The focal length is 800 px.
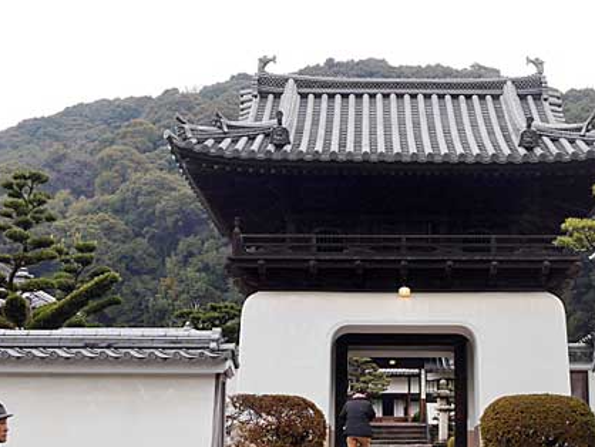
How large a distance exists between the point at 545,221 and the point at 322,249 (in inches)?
150

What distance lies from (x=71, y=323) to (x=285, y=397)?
6.95 metres

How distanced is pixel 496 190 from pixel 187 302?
23.0m

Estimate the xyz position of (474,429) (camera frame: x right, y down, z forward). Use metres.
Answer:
(2.91, 3.37, 12.68)

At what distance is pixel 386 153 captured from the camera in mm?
12320

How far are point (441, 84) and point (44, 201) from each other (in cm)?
807

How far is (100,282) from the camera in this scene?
559 inches

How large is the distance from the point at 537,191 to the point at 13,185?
9.40 meters

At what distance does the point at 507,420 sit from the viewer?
9067 mm

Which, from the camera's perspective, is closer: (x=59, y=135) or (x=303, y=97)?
(x=303, y=97)

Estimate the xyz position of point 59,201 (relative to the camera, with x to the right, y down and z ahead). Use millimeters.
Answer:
(-11797, -1018, 41774)

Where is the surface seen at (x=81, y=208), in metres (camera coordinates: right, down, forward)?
(-10.20, -0.64, 39.79)

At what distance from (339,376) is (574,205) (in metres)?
5.31

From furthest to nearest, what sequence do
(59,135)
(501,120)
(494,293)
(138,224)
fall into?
(59,135)
(138,224)
(501,120)
(494,293)

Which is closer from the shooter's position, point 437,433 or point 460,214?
point 460,214

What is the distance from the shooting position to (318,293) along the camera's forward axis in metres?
12.9

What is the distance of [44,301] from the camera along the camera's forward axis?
2557cm

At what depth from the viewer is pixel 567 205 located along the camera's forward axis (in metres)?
13.1

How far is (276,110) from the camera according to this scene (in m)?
14.9

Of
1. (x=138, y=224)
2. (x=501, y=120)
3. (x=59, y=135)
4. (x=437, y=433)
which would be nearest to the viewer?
(x=501, y=120)

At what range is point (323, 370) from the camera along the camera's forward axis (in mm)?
12387

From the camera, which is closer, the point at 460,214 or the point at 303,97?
the point at 460,214

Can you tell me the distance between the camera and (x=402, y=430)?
25873 mm
